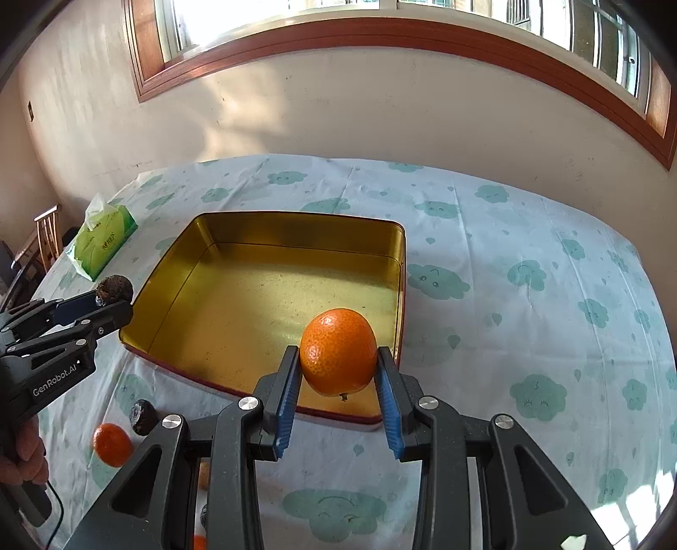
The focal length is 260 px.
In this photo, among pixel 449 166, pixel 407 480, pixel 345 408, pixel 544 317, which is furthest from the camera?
pixel 449 166

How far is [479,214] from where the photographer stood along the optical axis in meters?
0.32

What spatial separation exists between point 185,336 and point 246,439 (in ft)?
0.67

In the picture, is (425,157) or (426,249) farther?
(425,157)

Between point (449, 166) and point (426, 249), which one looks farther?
point (449, 166)

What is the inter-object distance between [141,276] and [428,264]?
36.5cm

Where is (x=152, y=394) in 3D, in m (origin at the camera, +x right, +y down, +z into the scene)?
(-0.175, 0.101, 0.186)

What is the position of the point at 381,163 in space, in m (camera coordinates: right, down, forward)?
(0.077, -0.212, 0.410)

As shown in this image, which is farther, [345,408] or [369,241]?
[369,241]

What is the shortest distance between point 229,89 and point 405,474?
76.8 cm

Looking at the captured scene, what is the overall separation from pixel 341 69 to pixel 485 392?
57.6 centimetres

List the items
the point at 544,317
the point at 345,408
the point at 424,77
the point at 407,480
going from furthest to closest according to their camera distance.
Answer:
the point at 424,77
the point at 544,317
the point at 345,408
the point at 407,480

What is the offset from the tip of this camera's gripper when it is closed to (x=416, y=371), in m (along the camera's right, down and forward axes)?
(0.063, 0.031, 0.066)

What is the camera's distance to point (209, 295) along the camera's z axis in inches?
10.06

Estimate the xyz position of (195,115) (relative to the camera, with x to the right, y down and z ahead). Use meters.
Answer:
(-0.401, -0.488, 0.540)

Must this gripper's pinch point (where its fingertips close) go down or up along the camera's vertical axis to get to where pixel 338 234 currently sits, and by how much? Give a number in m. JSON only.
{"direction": "up", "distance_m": 0.090}

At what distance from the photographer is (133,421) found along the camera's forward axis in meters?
0.15

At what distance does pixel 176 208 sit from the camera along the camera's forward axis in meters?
0.38

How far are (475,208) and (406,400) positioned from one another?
0.34 metres

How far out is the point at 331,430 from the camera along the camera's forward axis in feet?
0.56

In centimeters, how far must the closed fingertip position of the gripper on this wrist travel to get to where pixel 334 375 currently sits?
2.9

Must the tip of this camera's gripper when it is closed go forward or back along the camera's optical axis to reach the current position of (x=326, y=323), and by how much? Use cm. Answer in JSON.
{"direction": "back", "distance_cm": 2.1}

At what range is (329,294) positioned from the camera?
24.8 cm

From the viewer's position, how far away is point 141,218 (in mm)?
383

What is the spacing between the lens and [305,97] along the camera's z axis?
457 millimetres

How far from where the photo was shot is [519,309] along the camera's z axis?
22.0 cm

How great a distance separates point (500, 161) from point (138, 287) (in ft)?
2.23
